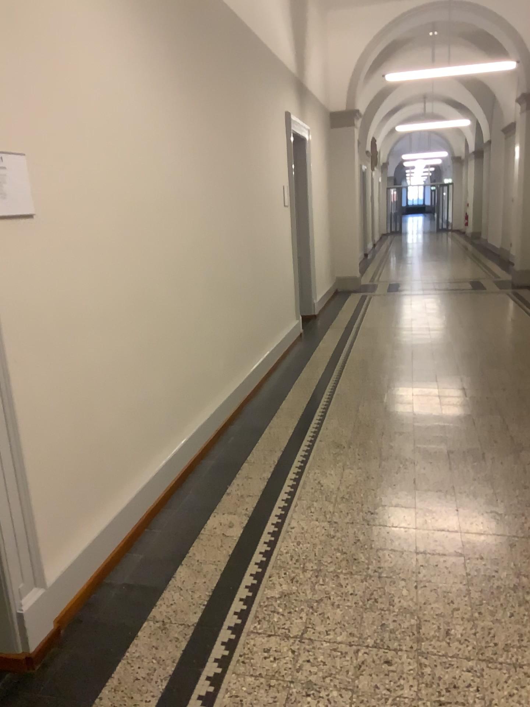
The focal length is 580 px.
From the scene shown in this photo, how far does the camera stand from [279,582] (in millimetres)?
2408

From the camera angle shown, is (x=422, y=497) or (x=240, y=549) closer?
(x=240, y=549)

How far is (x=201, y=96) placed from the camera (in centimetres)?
387

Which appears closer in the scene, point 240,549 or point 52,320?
point 52,320

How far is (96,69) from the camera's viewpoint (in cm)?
255

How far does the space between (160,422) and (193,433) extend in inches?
17.4

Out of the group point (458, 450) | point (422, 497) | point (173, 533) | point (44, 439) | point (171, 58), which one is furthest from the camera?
point (458, 450)

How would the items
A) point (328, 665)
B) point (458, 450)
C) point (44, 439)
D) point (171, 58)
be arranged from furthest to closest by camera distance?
1. point (458, 450)
2. point (171, 58)
3. point (44, 439)
4. point (328, 665)

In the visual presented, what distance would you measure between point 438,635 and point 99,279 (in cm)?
195

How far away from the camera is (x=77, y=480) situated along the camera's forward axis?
2.41 m

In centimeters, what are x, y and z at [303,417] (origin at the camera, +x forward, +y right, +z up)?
(428, 29, -52)

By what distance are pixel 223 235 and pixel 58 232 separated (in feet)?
6.97

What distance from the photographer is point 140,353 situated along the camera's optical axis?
2971 mm

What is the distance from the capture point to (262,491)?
10.5 ft

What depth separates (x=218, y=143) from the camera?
13.8 feet

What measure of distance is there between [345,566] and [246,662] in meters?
0.66

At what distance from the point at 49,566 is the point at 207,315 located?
2.07m

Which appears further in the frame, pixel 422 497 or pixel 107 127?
pixel 422 497

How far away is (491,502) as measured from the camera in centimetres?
294

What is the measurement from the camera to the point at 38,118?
215 cm

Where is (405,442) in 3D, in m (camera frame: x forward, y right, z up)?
(3.76, 0.91, -0.62)

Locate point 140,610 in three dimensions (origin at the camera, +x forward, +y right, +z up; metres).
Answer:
(2.27, -0.48, -1.03)

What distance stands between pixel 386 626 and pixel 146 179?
2.34 metres
